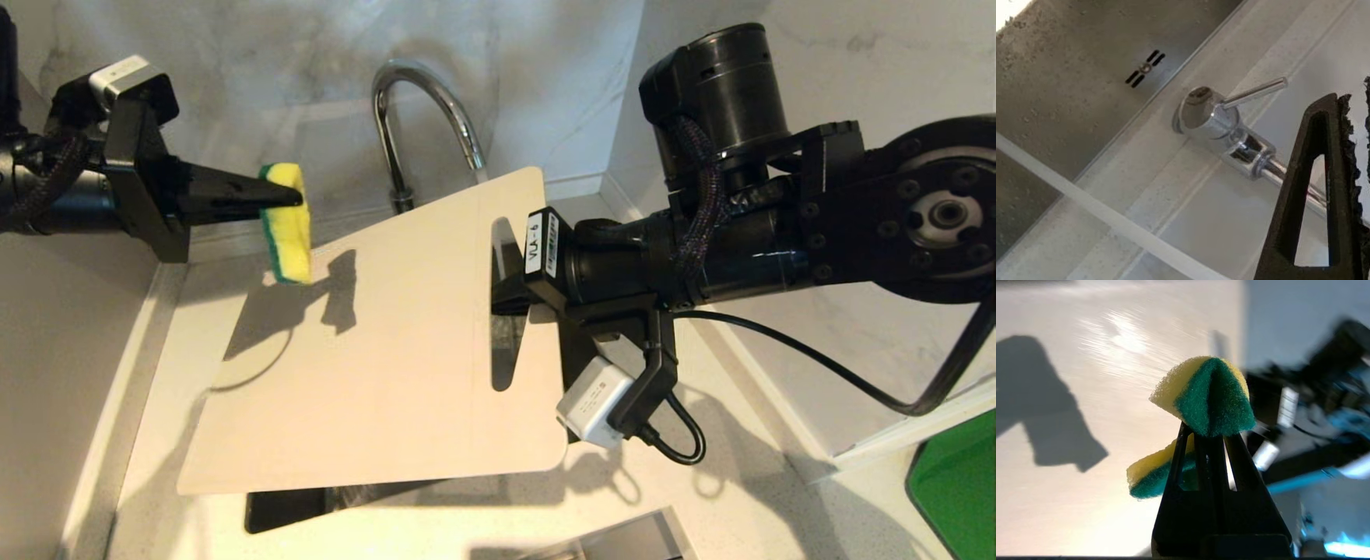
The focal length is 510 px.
Input: Find the real distance, not the image one, between pixel (1095, 4) and the sink seen at (1064, 1). Use a full sentence.
Output: Taking depth into account, pixel (1095, 4) and the sink seen at (1064, 1) are 3.4 cm apart.
Input: Pixel (1046, 207) closer than 20 cm to the lens? True or false?
Output: false
Input: How far away from the viewer does the sink seen at (1064, 1) sit? Use a full sentence.
Output: The range from the camera to the sink seen at (1064, 1) is 59.1 cm.
Input: i need the depth for pixel (1095, 4)
Use a full sentence.
Output: Pixel (1095, 4) lies at roughly 58.3 cm from the camera.
Input: Checking: how far is pixel (1057, 114) from pixel (1162, 228)? Use a full sentence.
Output: distance from pixel (1057, 114) to pixel (1162, 228) is roughly 17.1 cm
Input: Where along the depth axis is pixel (1057, 114), counting from the camera? Use a full sentence.
Output: Along the camera's viewing axis, pixel (1057, 114) is 55.2 cm out.
